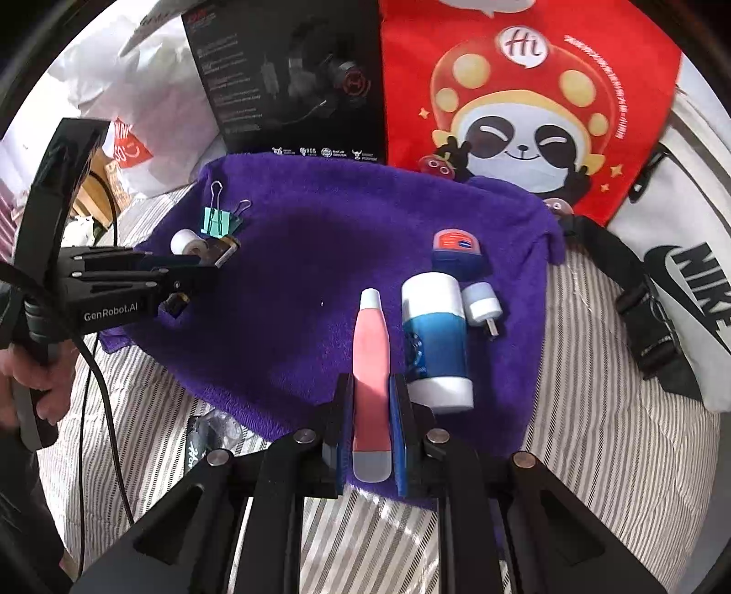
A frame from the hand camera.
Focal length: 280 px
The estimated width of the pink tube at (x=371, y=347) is 1.4 centimeters.
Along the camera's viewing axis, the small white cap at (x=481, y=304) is 16.0 centimeters out.
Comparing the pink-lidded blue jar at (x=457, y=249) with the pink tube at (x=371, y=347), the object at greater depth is the pink-lidded blue jar.
